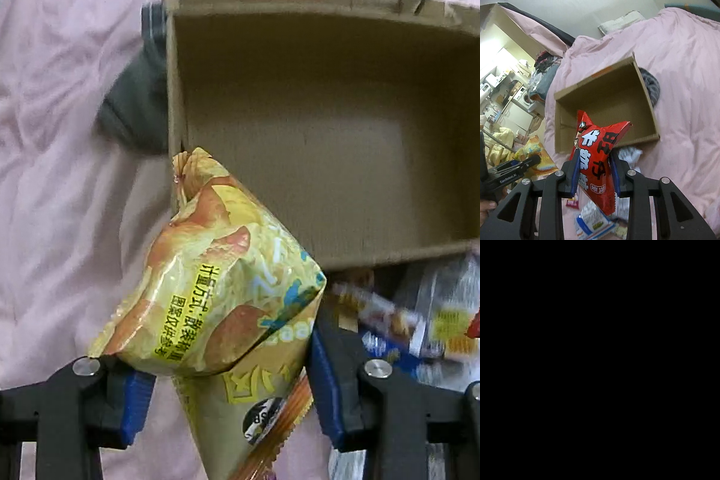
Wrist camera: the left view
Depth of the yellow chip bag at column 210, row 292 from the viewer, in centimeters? Approximately 9 centimeters.
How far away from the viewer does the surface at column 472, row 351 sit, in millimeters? Approximately 211 millimeters.
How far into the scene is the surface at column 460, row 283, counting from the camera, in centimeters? Approximately 23 centimeters.
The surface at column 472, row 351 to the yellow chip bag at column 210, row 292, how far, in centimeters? Approximately 22 centimeters.
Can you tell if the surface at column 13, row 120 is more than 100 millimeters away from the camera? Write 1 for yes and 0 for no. 1
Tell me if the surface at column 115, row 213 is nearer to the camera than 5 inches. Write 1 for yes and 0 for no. 0
